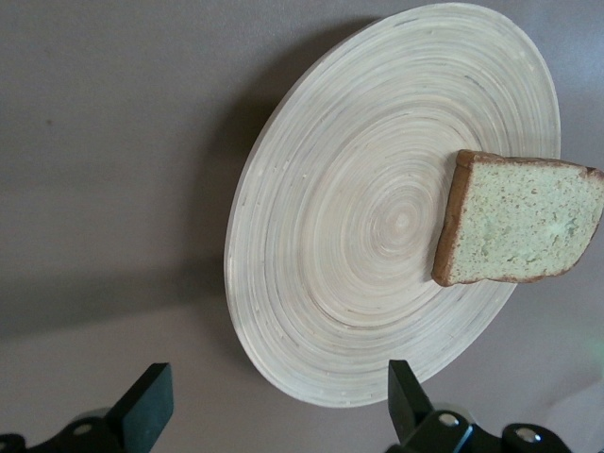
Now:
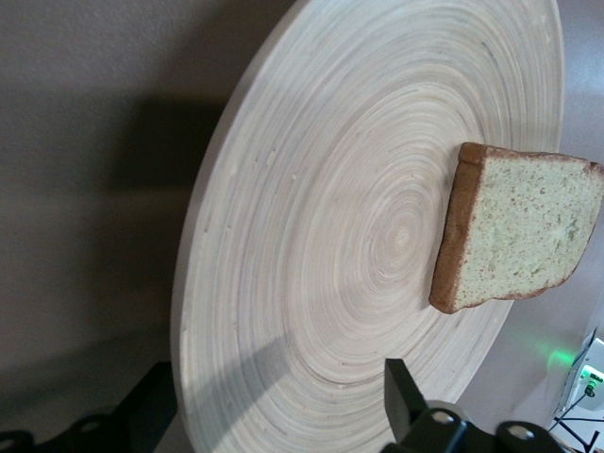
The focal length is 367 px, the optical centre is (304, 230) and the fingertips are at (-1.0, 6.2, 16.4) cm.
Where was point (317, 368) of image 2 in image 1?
[326, 308]
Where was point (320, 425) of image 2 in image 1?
[326, 348]
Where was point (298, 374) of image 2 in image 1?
[310, 308]
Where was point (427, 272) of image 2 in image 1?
[428, 251]
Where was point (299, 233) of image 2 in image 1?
[311, 212]
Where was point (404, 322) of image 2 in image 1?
[406, 289]
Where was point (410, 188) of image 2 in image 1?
[408, 184]
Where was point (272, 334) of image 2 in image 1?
[290, 276]
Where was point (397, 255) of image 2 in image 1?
[398, 235]
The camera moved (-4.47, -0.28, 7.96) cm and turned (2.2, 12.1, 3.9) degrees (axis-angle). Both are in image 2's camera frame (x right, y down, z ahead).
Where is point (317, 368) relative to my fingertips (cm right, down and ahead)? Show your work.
Match in image 1: (326, 308)
Lens distortion: small
With the camera's turn undone = (326, 308) rotated by (-2.2, -12.1, -3.9) degrees = (254, 325)
Disparity in x = 254 - 317 = -63 px
Pixels from centre = 254 - 304 = -50 px
Depth = (focal length * move right - pixels from centre * move ahead) / disparity = (367 * (-4.47) - (-50) * 7.96) / (-63) = (-1640.49 - (-398)) / (-63) = -1242.49 / (-63) = 19.7 cm
Right of the camera = (x - centre x) * depth / focal length = (317 - 304) * 19.7 / 367 = 0.7 cm
Down from the camera = (y - centre y) * depth / focal length = (368 - 230) * 19.7 / 367 = 7.4 cm
From the fingertips = (right, down, depth) - fingertips = (0.7, 7.4, 19.7) - (-1.0, 6.2, 16.4) = (1.7, 1.2, 3.3) cm
Is that point where the fingertips would close? no
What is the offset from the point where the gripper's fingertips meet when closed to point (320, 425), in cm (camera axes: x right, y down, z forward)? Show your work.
Match in image 1: (326, 348)
Lens distortion: small
With the camera's turn undone = (326, 348) rotated by (-2.2, -12.1, -3.9) degrees = (257, 366)
Disparity in x = 257 - 320 = -63 px
Pixels from centre = 257 - 304 = -47 px
Depth = (focal length * move right - pixels from centre * move ahead) / disparity = (367 * (-4.47) - (-47) * 7.96) / (-63) = (-1640.49 - (-374.12)) / (-63) = -1266.37 / (-63) = 20.1 cm
Right of the camera = (x - centre x) * depth / focal length = (320 - 304) * 20.1 / 367 = 0.9 cm
Down from the camera = (y - centre y) * depth / focal length = (425 - 230) * 20.1 / 367 = 10.7 cm
From the fingertips = (right, down, depth) - fingertips = (0.9, 10.7, 20.1) - (-1.0, 6.2, 16.4) = (1.9, 4.5, 3.7) cm
Is that point where the fingertips would close? no
